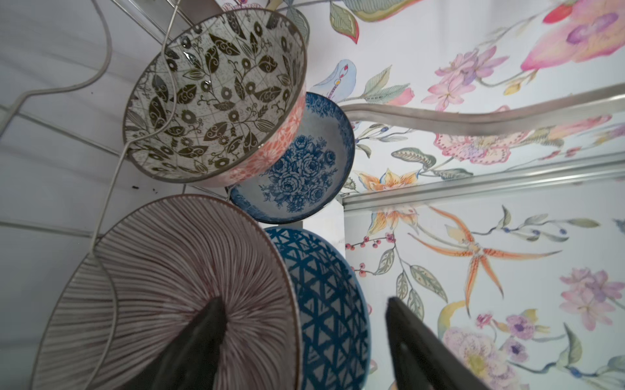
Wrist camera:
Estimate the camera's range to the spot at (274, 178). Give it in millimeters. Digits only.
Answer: 225
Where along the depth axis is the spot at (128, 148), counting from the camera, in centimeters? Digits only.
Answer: 12.2
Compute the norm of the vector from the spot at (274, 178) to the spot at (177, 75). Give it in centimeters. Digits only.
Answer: 11.3
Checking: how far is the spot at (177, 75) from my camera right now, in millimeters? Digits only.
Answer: 157
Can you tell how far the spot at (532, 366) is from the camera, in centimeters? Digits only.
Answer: 37.9
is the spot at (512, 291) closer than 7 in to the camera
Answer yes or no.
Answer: no
